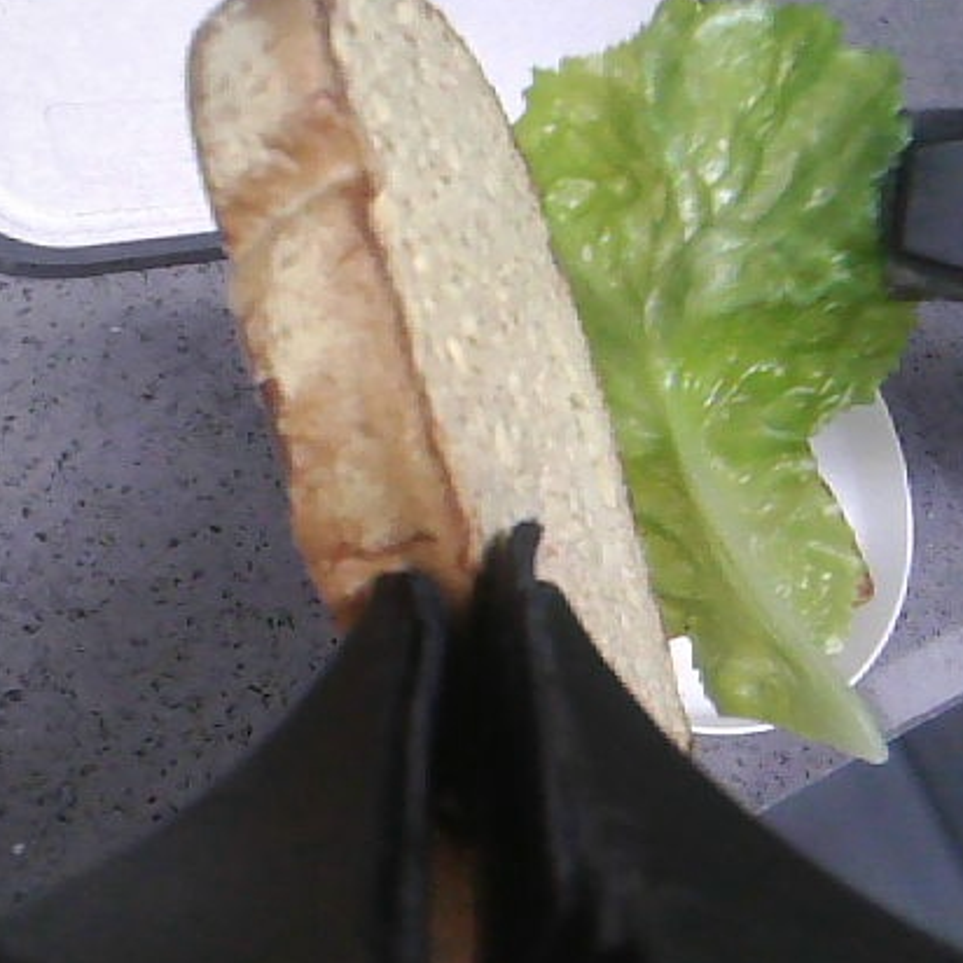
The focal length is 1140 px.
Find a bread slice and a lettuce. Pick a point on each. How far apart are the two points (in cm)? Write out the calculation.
Bread slice: at (396, 288), depth ≈ 11.3 cm
Lettuce: at (714, 157), depth ≈ 23.6 cm
Gap across the image ≈ 6.9 cm
Depth gap = 23.6 - 11.3 = 12.3 cm
Straight-line distance = sqrt(gap across the image^2 + depth gap^2) = sqrt(6.9^2 + 12.3^2) = 14.1 cm
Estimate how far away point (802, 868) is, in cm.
6.7
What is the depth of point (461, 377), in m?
0.123
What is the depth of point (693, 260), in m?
0.236
